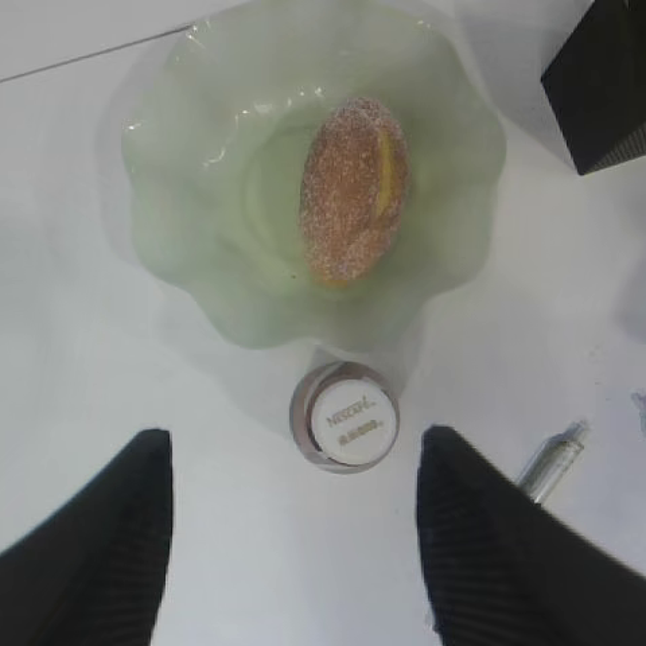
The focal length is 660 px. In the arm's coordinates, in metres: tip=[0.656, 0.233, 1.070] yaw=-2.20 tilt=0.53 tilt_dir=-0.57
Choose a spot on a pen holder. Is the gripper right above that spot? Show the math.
Pen holder: pixel (627, 84)
Where the gripper would land: (302, 436)
Error right in the picture ≈ 0.166 m
Error up in the picture ≈ 0.179 m
Picture right, in the arm's axes = (cos(yaw), sin(yaw)) = (cos(-2.20), sin(-2.20)) = (-0.589, -0.808)
Picture up, in the arm's axes = (-sin(yaw), cos(yaw)) = (0.808, -0.589)
Move = error right · picture right + error up · picture up = 0.166 · (-0.589, -0.808) + 0.179 · (0.808, -0.589) = (0.047, -0.240) m
New position = tip + move = (0.656, 0.233) + (0.047, -0.240) = (0.703, -0.007) m
Distance to move = √(0.047² + (-0.240)²) = 0.245 m
Lined up (within 0.02 m)? 0.245 ≥ 0.02, so no
